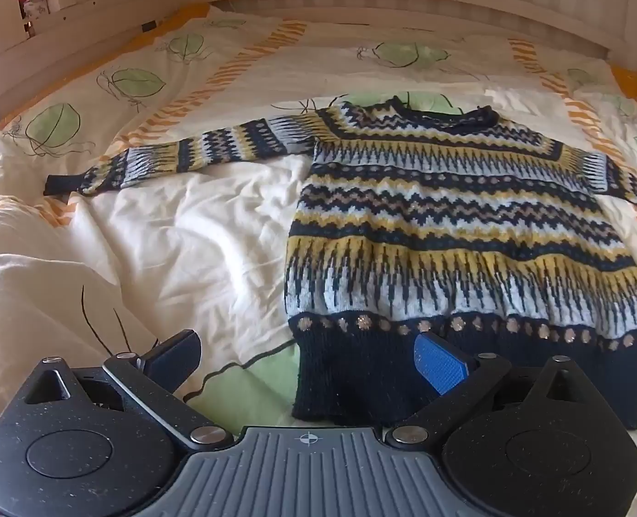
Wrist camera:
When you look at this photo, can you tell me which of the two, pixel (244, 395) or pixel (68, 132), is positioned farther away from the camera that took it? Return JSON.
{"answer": "pixel (68, 132)"}
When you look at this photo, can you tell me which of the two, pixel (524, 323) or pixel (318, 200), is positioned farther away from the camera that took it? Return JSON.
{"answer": "pixel (318, 200)"}
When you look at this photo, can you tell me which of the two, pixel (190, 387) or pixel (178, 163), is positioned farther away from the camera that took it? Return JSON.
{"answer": "pixel (178, 163)"}
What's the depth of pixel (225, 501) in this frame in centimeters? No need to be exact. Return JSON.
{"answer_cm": 4}
